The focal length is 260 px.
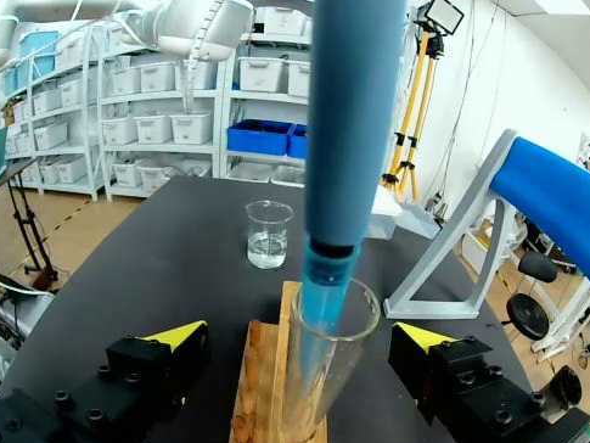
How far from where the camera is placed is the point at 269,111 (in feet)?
6.880

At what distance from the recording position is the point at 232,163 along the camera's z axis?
203.1cm

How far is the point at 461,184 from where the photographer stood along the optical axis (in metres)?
2.318

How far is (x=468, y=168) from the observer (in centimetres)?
222.7

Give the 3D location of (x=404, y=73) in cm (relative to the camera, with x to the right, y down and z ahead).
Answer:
(69.9, -97.4, 136.2)

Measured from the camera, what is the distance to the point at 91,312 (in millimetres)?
243

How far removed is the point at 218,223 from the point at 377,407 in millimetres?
396

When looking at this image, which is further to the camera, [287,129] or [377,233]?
[287,129]

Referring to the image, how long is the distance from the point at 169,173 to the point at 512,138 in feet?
6.706

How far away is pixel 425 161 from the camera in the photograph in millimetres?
2223

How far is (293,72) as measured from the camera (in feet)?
4.601

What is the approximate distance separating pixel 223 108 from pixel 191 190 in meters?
1.271

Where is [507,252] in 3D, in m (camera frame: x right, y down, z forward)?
(1.811, 0.235, 1.619)

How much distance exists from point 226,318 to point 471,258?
2176 millimetres

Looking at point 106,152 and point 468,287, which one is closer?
point 468,287

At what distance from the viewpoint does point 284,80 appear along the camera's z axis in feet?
5.048

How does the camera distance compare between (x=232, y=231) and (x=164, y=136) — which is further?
(x=164, y=136)
